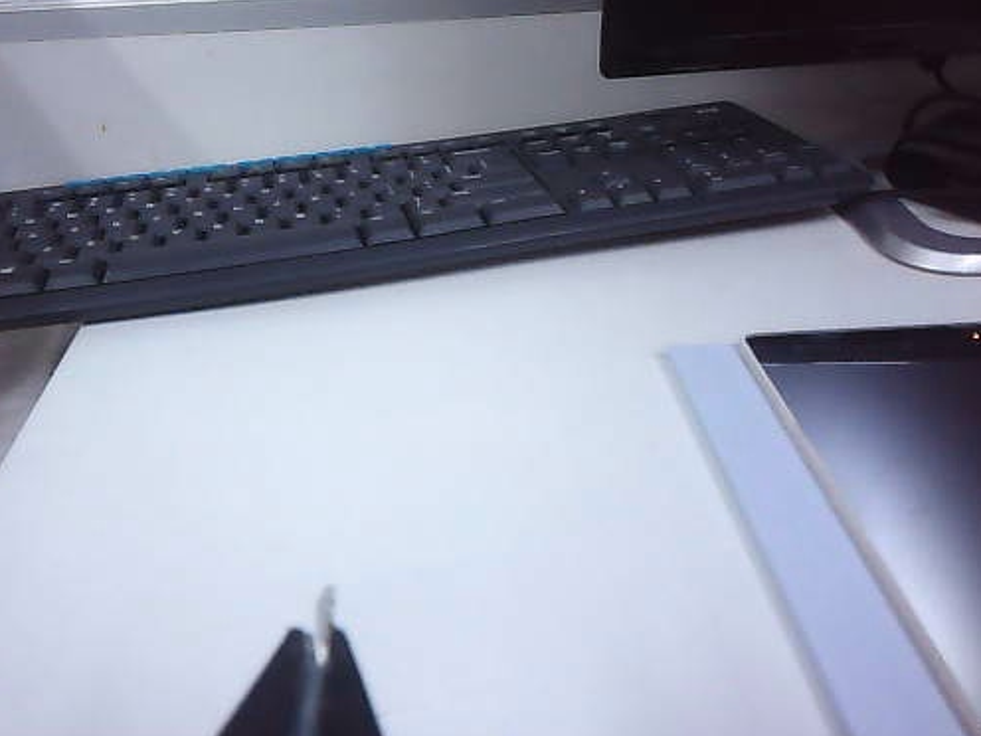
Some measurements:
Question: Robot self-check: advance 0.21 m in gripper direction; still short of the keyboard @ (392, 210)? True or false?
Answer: true

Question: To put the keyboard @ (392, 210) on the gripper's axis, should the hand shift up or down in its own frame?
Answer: down

